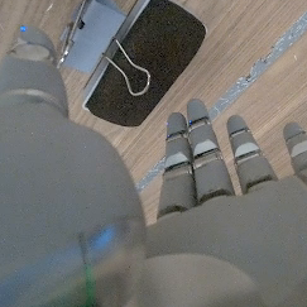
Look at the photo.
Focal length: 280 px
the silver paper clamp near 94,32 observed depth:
19 centimetres.
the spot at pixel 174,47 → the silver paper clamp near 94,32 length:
6 centimetres.
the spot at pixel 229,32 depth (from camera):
24 centimetres.
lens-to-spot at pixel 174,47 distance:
21 centimetres.
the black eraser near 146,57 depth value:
21 centimetres.
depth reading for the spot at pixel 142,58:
21 centimetres.
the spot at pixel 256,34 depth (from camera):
25 centimetres.
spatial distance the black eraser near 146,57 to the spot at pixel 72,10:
6 centimetres.
